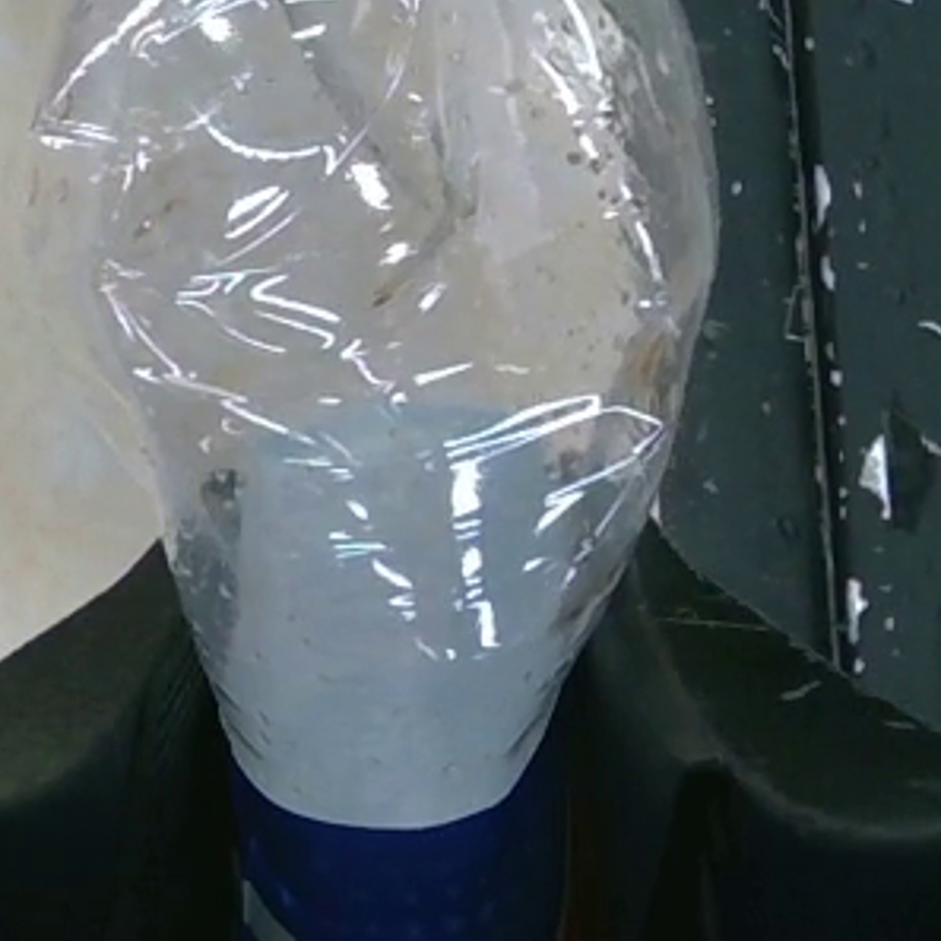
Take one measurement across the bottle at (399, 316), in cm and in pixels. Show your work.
Physical span ~ 4.2 cm
Edge pixels: (77, 316), (698, 316)
Span in pixels = 698 - 77 = 621 px
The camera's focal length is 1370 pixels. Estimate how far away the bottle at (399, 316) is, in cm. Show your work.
Depth = focal length * physical span / span in pixels = 1370 * 4.2 / 621 = 9.3 cm
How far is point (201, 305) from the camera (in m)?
0.088
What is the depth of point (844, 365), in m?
0.310
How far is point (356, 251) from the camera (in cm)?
8.7
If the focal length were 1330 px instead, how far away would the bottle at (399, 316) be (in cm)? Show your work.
Depth = focal length * physical span / span in pixels = 1330 * 4.2 / 621 = 9.0 cm
